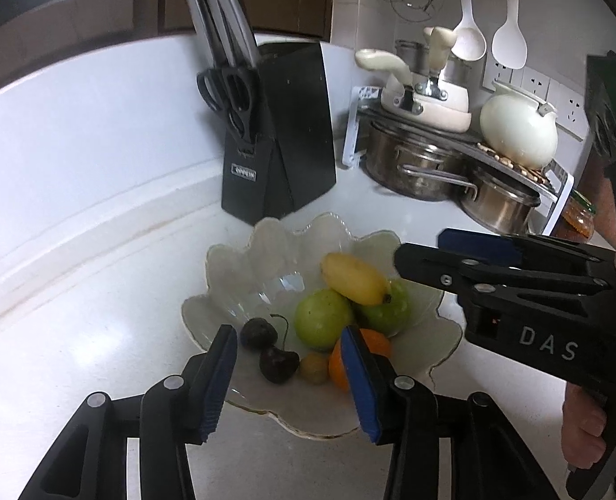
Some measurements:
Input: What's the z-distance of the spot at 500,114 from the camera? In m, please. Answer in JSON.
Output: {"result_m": 0.325}
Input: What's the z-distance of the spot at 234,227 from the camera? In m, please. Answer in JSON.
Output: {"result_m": 0.345}
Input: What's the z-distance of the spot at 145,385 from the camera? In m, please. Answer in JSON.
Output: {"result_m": 0.171}
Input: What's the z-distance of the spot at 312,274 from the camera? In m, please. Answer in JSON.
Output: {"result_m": 0.258}
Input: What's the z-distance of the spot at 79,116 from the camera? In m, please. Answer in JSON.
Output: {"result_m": 0.189}
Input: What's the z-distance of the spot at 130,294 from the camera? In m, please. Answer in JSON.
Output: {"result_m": 0.241}
